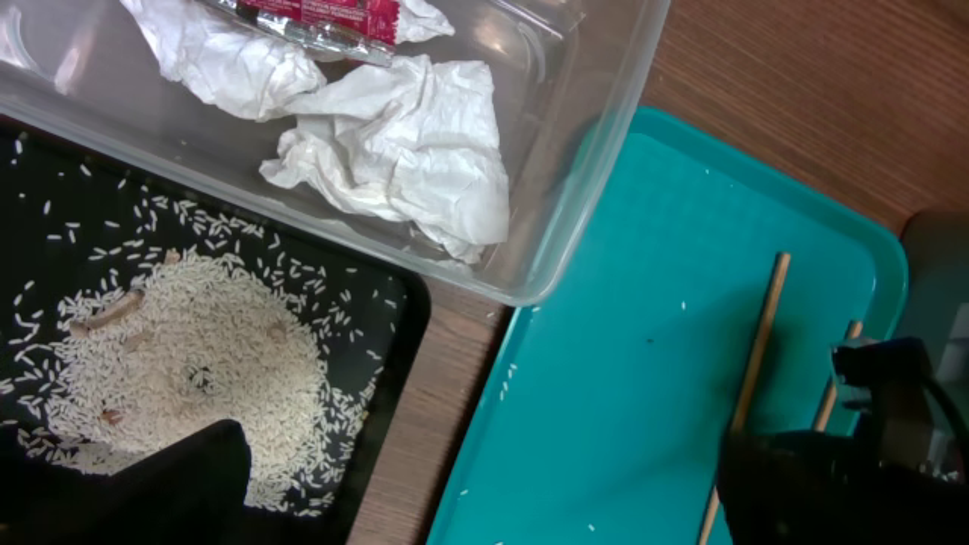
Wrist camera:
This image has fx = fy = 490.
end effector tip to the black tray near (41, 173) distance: 30.4 centimetres.
